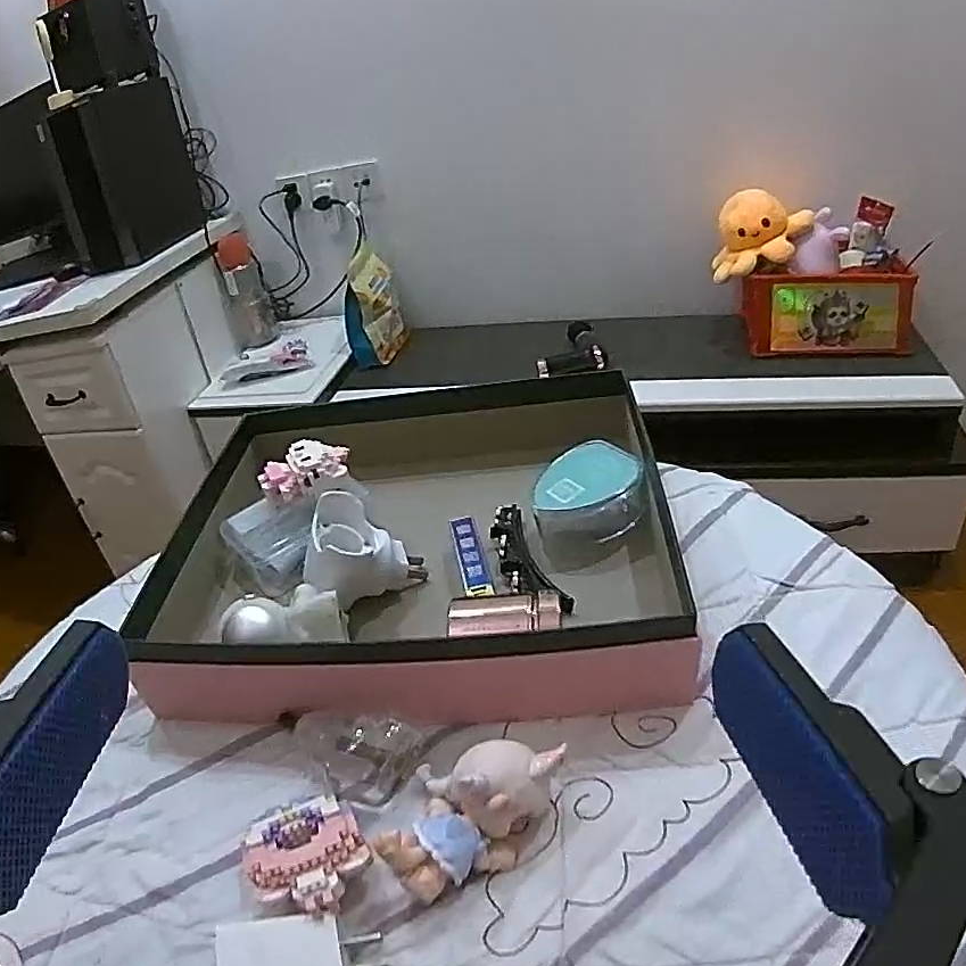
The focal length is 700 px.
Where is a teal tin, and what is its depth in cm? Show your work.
Location: (589, 505)
Endpoints: (532, 504), (645, 482)
Size in pixels = √((645 − 532)² + (504 − 482)²) = 115 px
Real size ≈ 6.6 cm
Depth = focal length × real size ÷ size in pixels = 700 × 6.6 ÷ 115 = 40.2 cm
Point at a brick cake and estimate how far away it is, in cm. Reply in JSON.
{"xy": [305, 847], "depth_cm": 23.9}
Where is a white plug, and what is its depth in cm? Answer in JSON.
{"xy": [345, 545], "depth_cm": 38.0}
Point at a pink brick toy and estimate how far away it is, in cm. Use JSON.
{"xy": [305, 468], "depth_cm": 41.8}
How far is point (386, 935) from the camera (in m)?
0.221
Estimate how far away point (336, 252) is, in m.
1.506
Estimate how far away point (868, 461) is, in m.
1.009
